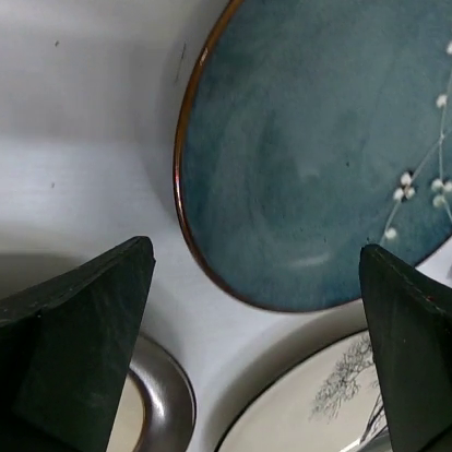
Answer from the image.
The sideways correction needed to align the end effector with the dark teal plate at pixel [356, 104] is 47 millimetres right.
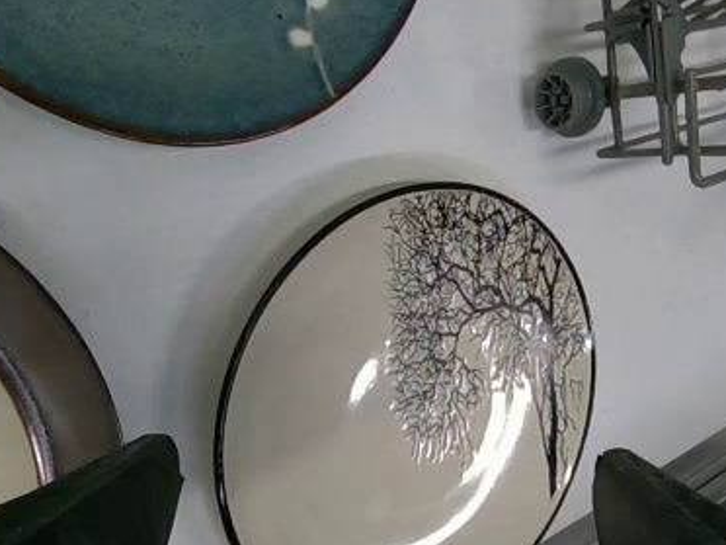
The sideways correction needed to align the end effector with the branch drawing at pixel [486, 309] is 41 millimetres right.
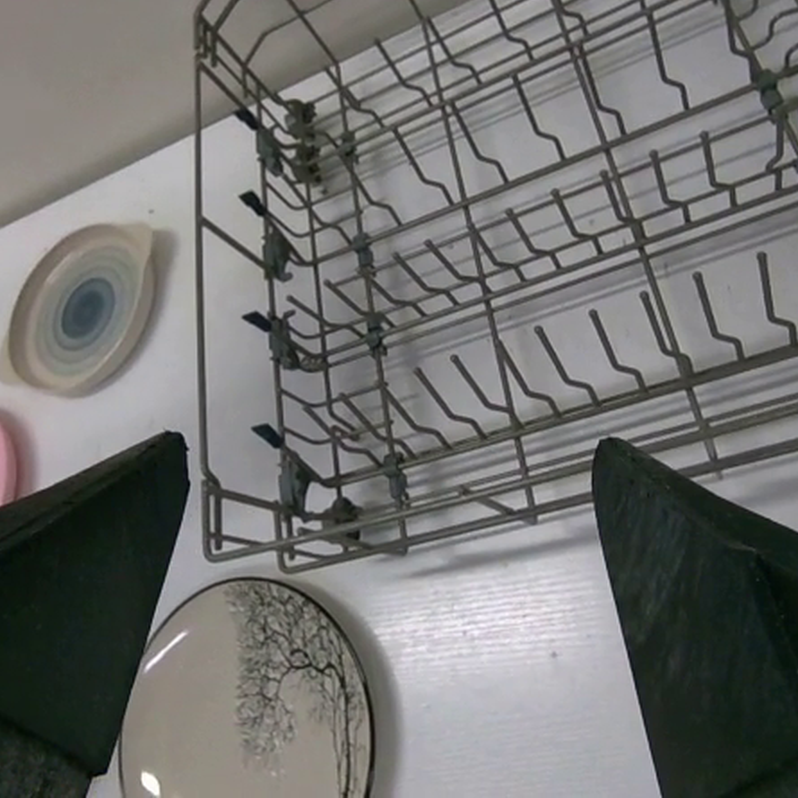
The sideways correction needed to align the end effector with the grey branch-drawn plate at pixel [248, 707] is 115 millimetres left.
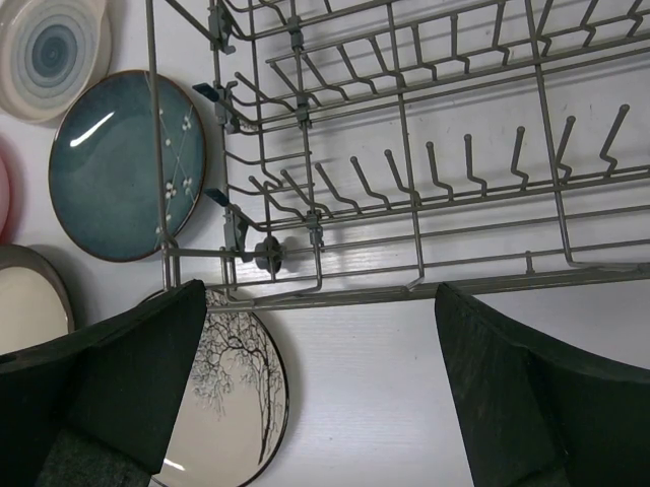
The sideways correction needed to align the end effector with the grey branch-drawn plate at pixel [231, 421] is 101 millimetres left.
